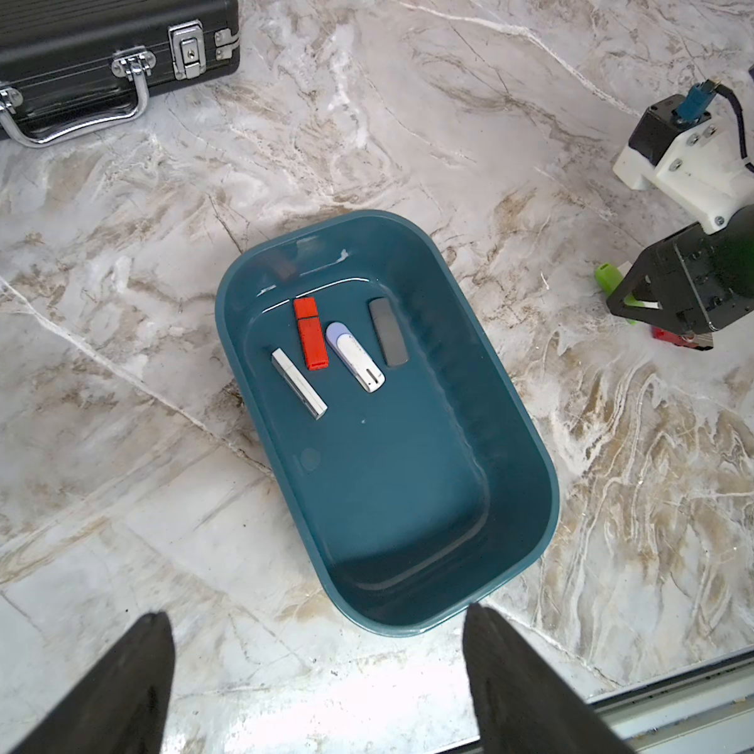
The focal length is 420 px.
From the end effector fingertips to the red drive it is 26 cm.
